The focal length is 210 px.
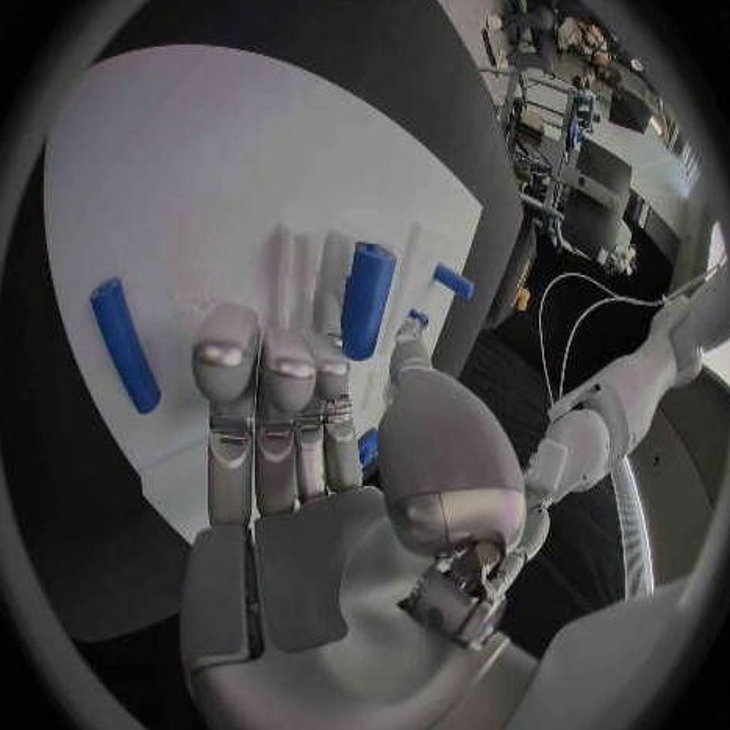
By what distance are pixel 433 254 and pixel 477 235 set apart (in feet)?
0.454

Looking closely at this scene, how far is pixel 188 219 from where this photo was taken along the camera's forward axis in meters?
0.059

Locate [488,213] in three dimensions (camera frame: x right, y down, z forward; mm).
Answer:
(191, -187, 261)

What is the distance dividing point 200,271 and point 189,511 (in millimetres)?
160

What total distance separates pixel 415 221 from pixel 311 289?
3.86 inches

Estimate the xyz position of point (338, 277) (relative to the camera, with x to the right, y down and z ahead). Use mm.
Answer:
(-17, -45, 130)

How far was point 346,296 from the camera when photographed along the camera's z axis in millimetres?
122

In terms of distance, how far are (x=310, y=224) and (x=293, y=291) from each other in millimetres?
32

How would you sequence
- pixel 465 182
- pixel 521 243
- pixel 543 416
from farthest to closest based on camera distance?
1. pixel 543 416
2. pixel 521 243
3. pixel 465 182

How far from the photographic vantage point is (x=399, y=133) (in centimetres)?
10.4

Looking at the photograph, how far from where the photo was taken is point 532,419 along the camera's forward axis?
4.879 ft

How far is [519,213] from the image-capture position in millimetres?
414

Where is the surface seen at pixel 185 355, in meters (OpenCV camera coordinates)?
(-0.092, -0.004, 0.083)

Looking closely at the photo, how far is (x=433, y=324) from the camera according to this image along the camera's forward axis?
0.928 feet

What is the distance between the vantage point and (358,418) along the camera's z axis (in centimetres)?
25.2

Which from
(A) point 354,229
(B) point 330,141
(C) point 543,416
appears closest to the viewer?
(B) point 330,141

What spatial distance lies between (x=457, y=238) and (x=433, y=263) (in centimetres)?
5.5

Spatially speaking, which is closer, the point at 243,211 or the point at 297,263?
the point at 243,211

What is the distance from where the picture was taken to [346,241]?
0.121 meters

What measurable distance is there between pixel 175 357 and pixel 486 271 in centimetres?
49.7

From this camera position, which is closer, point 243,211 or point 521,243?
point 243,211

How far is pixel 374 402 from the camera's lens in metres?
0.262

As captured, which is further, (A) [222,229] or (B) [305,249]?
(B) [305,249]
